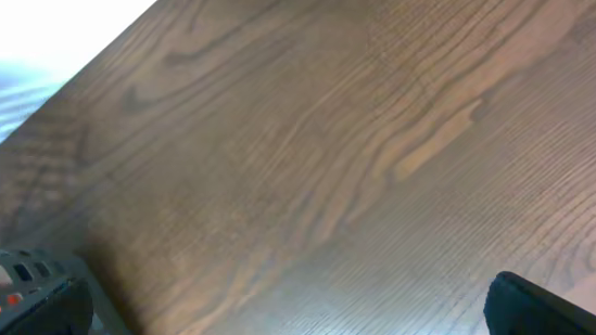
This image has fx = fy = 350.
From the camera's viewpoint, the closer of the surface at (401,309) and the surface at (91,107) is the surface at (401,309).
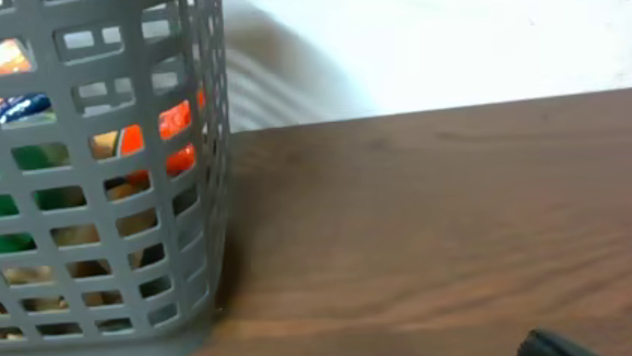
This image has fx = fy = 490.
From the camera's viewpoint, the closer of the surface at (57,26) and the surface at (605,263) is the surface at (57,26).
